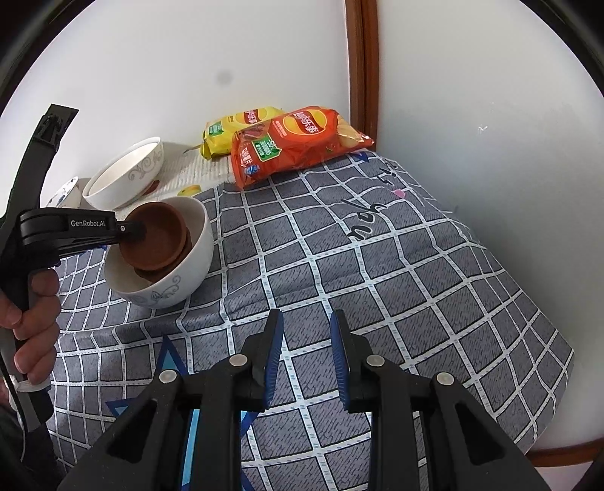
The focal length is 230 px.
<question>Estimate how far the brown bowl at (155,236) lies from the spot at (476,132) in the physical scene. (in cm) Answer in JSON.</question>
<answer>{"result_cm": 43.7}</answer>
<question>How far away does the white bowl at (189,272) sit from the point where this was shot in cm? Answer in JSON.</question>
<answer>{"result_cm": 16.9}</answer>
<question>How far off is the brown bowl at (155,236) from whoever took this picture in cm? Answer in JSON.</question>
<answer>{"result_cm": 19.2}</answer>
